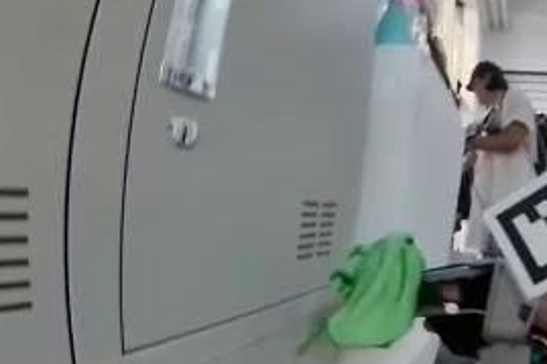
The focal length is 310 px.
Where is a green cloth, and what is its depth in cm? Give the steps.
Position in the image: (375, 285)
Endpoints: (366, 346), (383, 238)
Size in pixels = √((383 - 366)² + (346 - 238)²) = 109 px
Real size ≈ 9.3 cm
Distance = focal length × real size / size in pixels = 310 × 9.3 / 109 = 26.4 cm
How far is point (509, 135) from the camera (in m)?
1.292
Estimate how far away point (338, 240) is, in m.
0.380
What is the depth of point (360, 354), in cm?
43.3
